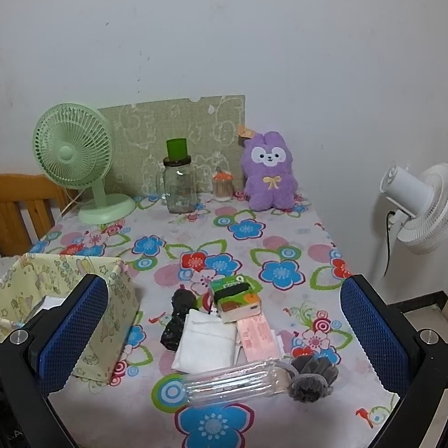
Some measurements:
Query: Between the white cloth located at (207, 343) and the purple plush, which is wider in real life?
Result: The purple plush.
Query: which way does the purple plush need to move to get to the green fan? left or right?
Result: Left.
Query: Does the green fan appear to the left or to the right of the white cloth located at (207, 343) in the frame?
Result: Left.
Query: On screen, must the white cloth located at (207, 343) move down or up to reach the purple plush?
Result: Up.
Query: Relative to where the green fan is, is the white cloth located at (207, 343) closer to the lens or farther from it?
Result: Closer.
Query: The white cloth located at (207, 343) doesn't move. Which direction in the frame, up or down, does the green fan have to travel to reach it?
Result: Down.
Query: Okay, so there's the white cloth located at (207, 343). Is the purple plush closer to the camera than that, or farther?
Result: Farther.
